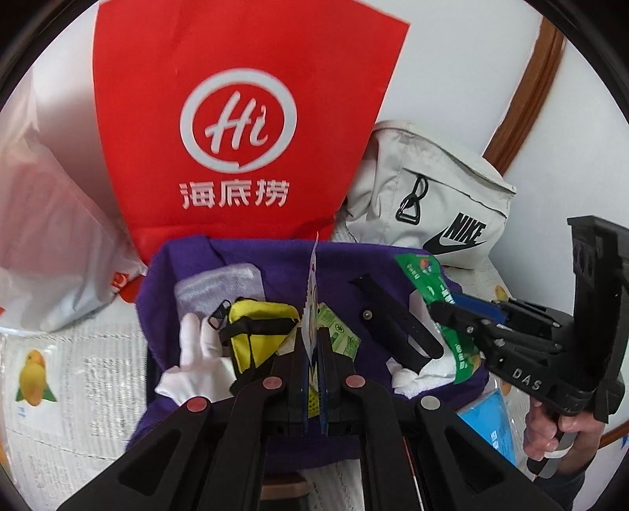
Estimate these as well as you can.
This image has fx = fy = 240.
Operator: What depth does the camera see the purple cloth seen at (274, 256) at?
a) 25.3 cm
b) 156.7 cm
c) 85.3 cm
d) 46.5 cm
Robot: a
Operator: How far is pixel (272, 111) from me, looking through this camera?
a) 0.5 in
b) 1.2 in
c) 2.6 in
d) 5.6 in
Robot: d
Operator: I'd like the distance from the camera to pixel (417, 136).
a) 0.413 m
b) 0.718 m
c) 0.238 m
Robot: c
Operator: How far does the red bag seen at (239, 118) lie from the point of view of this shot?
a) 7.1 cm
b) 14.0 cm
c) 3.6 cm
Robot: b
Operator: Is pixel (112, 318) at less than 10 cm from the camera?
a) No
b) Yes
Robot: a
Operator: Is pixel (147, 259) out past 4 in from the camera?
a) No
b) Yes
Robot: b
